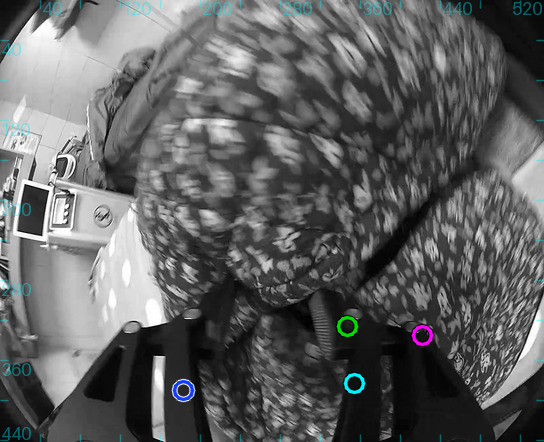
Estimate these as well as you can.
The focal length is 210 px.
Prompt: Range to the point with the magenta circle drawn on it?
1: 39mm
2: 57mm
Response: 2

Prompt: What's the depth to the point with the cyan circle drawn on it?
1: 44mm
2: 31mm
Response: 1

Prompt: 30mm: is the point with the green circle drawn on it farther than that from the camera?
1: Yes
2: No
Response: 1

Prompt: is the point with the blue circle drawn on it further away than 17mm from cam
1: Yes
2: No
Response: 1

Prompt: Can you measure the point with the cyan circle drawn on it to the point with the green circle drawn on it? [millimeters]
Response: 27mm

